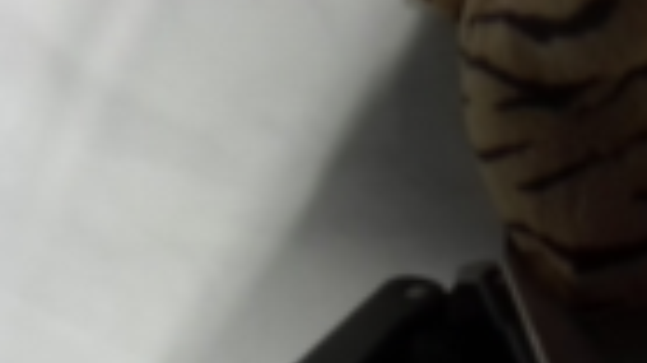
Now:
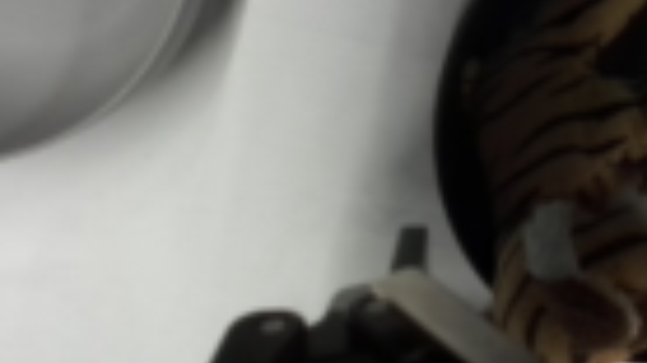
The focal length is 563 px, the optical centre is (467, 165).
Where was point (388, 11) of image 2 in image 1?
out of view
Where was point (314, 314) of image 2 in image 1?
out of view
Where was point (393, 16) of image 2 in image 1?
out of view
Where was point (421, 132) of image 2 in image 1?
out of view
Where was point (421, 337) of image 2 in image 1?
on the gripper
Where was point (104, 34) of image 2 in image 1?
out of view
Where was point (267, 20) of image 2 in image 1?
out of view
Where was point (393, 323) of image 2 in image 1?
on the gripper
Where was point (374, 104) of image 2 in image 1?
out of view
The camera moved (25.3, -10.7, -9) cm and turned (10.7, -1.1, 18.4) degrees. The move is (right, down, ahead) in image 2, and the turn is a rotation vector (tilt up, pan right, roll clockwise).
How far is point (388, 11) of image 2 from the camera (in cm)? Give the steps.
Match in image 1: out of view, so can't triangulate
Depth ≈ 24.5 cm
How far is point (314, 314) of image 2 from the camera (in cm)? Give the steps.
Match in image 1: out of view, so can't triangulate
Depth ≈ 26.1 cm
